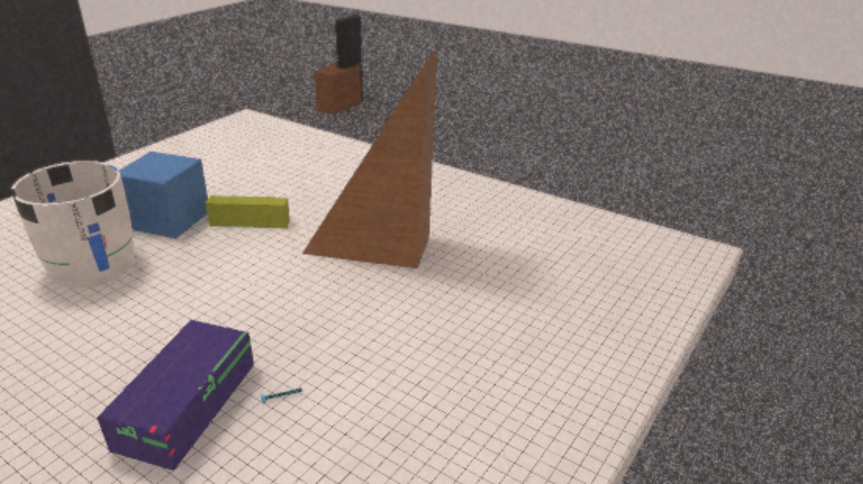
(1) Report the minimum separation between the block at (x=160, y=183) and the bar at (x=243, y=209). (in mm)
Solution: 9
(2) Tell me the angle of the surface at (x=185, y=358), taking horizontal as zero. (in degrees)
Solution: 0
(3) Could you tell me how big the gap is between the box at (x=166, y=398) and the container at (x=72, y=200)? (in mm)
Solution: 117
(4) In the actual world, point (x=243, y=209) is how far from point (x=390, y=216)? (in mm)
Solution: 143
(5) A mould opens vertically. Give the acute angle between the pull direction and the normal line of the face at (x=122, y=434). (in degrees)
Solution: 90
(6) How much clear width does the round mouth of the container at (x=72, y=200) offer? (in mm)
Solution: 70
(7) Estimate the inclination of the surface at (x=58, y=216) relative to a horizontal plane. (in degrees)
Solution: 90
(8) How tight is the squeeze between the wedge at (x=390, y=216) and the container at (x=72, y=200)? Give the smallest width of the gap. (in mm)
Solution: 132
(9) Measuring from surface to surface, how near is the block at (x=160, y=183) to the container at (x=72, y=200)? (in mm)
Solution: 21
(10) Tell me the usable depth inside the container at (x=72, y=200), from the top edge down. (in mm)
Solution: 65
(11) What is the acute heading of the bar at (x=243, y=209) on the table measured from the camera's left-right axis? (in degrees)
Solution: 0
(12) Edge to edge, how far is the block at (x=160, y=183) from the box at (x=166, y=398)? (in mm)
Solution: 157
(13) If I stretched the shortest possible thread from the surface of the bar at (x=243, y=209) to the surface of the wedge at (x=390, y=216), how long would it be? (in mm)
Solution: 27
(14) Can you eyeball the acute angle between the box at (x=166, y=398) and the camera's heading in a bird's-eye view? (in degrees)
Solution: 14
